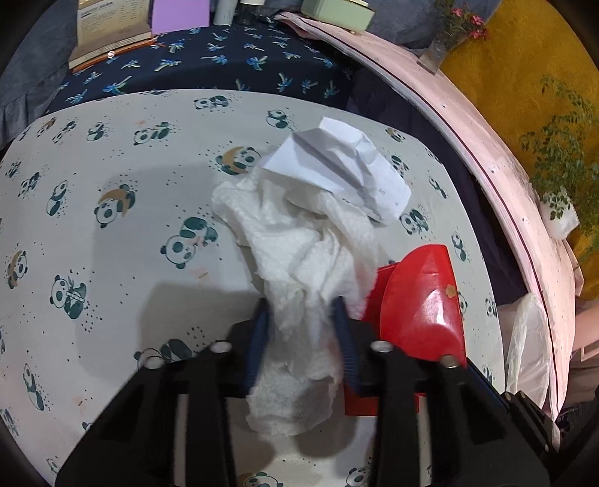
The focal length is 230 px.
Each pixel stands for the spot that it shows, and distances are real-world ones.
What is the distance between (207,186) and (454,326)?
0.176 meters

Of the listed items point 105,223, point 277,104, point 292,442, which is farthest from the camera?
point 277,104

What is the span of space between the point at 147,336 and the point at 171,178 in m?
0.108

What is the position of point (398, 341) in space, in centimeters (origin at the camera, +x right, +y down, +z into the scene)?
(4.9, 4.9, 9.9)

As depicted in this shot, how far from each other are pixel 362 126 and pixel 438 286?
0.212 m

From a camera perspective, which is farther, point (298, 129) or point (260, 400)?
point (298, 129)

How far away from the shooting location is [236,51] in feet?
1.081

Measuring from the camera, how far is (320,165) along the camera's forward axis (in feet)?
0.389

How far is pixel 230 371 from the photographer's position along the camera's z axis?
67 mm

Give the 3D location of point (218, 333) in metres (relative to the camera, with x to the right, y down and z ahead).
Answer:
(-0.044, 0.048, 0.112)

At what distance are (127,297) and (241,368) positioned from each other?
88 mm

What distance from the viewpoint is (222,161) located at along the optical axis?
161 mm

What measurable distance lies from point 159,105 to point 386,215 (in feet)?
0.785

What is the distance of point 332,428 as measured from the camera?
0.103m

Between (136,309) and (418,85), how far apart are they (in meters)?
0.517

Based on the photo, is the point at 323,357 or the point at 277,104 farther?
the point at 277,104

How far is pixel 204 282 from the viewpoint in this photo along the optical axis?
0.122m

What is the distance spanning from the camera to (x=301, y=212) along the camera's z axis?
0.131 m

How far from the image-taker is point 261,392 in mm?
101

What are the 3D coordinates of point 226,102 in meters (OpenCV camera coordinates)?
(-0.075, -0.144, 0.195)

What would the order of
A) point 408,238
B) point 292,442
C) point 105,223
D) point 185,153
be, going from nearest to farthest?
point 292,442
point 105,223
point 185,153
point 408,238

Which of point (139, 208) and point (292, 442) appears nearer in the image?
point (292, 442)

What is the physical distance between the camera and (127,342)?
0.301 ft
